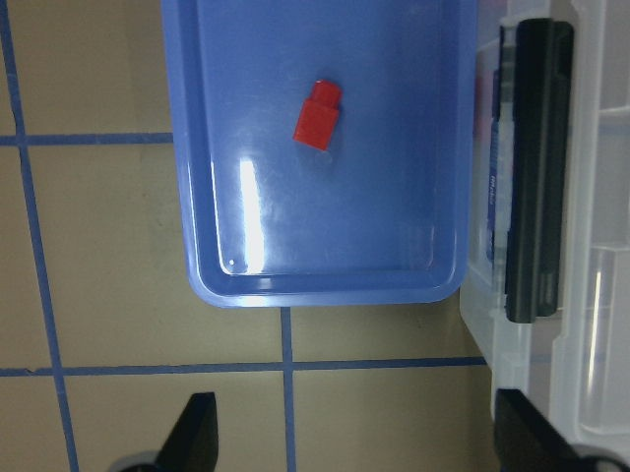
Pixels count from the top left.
**How far from the camera would you say the surface at <127, 304> is, in cm? No need to be exact.**
46

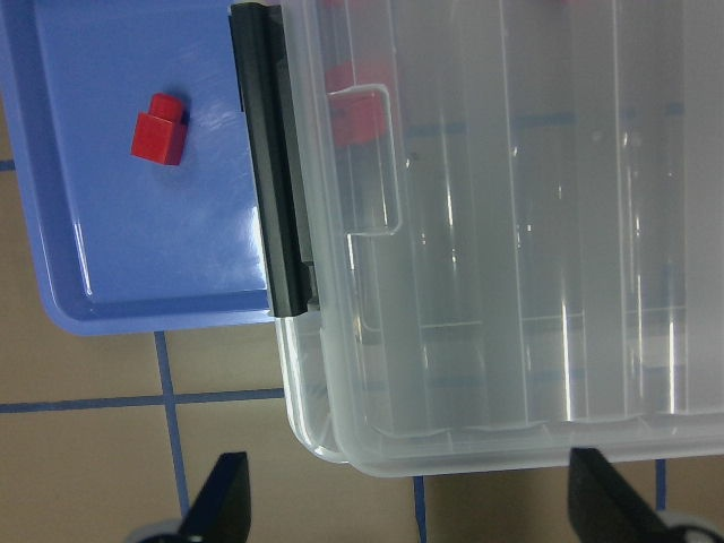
**How far from the camera would you say the surface at <458, 454> is, in cm? No need to be exact.**
33

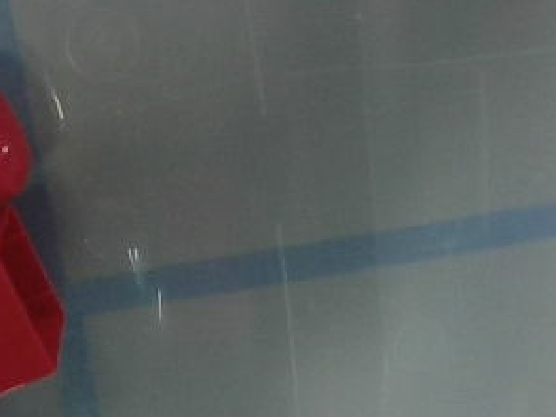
**How far from the camera would you say the surface at <211, 67> is, in cm? No need to be exact.**
21

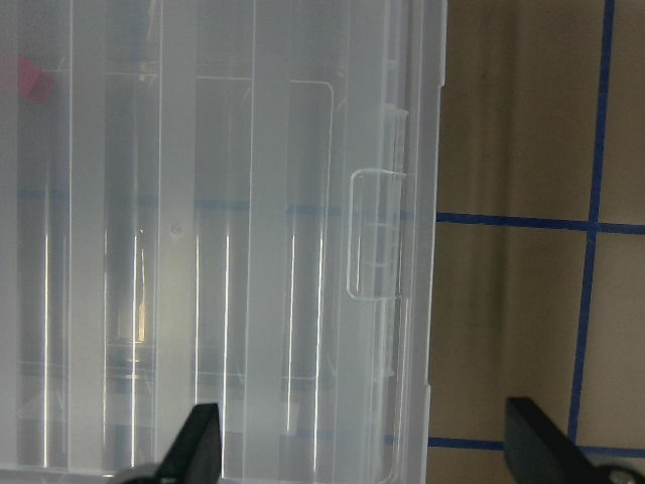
**How far from the camera would you say the surface at <484, 268> is, in cm? No need to be exact.**
49

